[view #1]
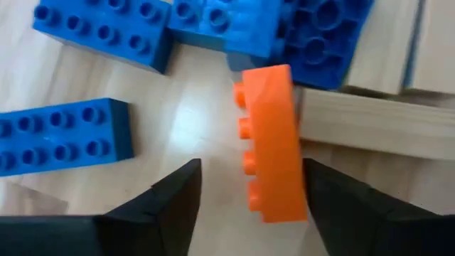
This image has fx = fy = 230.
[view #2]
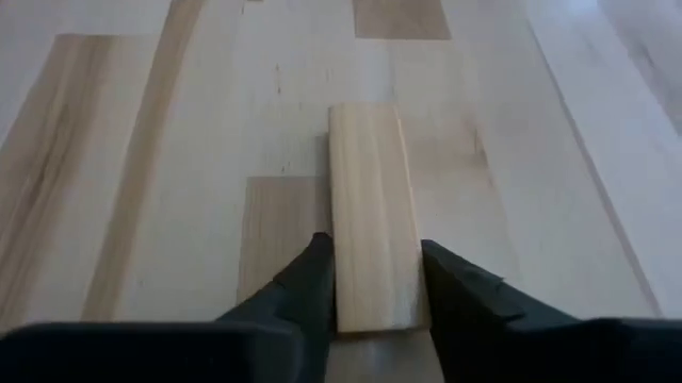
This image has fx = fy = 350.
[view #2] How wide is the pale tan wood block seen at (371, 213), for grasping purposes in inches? 0.9
